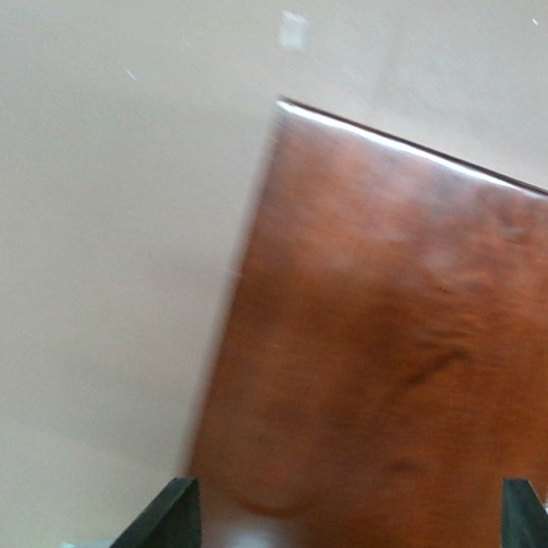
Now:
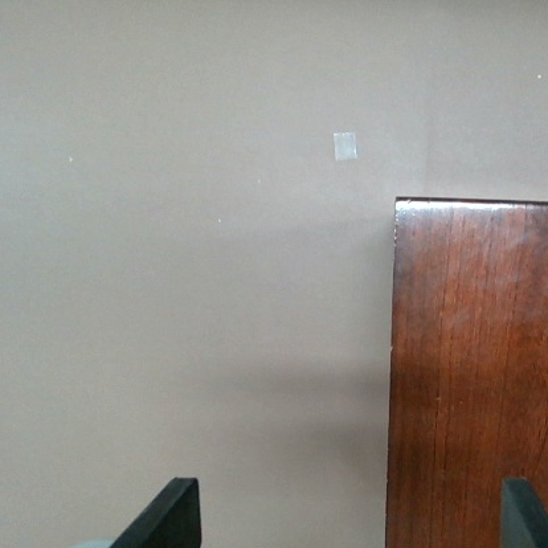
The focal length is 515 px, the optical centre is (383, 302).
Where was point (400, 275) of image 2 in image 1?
[265, 194]
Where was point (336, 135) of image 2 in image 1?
[288, 17]
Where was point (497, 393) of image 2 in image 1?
[339, 358]
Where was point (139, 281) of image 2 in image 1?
[23, 116]
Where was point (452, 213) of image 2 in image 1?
[341, 137]
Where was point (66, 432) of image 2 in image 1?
out of view
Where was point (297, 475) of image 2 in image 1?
[153, 377]
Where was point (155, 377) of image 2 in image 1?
[21, 230]
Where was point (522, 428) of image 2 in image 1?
[357, 403]
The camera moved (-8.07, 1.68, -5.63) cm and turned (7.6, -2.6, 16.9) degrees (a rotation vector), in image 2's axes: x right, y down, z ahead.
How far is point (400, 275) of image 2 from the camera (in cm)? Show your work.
Same point in image 1: (265, 194)
Lens distortion: small
Corrected for the turn = (265, 194) rotated by (-7.6, 2.6, -16.9) degrees = (275, 298)
Shift in x = 275 - 400 = -125 px
Pixels from centre = 275 - 383 = -108 px
Depth = (focal length * move right - pixels from centre * move ahead) / shift = (515 * (-8.07) - (-108) * (-5.63)) / (-125) = (-4156.05 - 608.04) / (-125) = -4764.09 / (-125) = 38.1 cm
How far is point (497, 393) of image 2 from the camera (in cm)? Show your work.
Same point in image 1: (339, 358)
Lens distortion: small
Corrected for the turn = (339, 358) rotated by (-7.6, 2.6, -16.9) degrees = (390, 435)
Shift in x = 390 - 497 = -107 px
Pixels from centre = 390 - 383 = 7 px
Depth = (focal length * move right - pixels from centre * move ahead) / shift = (515 * (-8.07) - 7 * (-5.63)) / (-107) = (-4156.05 - (-39.41)) / (-107) = -4116.64 / (-107) = 38.5 cm
